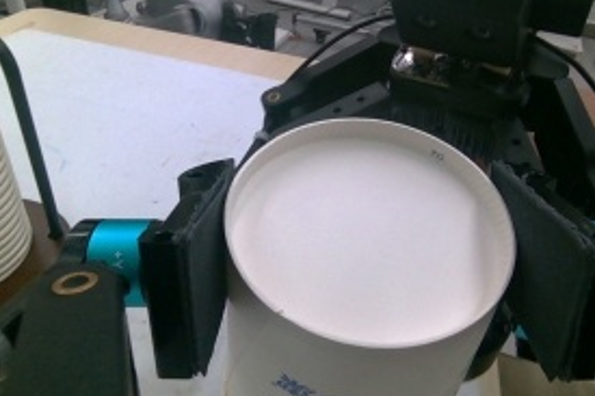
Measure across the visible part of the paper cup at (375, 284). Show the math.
Real span ~ 4.9 cm
Edge pixels: (230, 284), (505, 284)
Span in pixels = 505 - 230 = 275 px
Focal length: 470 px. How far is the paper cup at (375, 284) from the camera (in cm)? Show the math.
Distance = focal length * real span / span in pixels = 470 * 4.9 / 275 = 8.4 cm
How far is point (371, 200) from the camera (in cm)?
9.7
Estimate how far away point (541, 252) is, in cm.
8.4
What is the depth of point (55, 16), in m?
0.611
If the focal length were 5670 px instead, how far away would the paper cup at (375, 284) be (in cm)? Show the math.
Distance = focal length * real span / span in pixels = 5670 * 4.9 / 275 = 101.0 cm
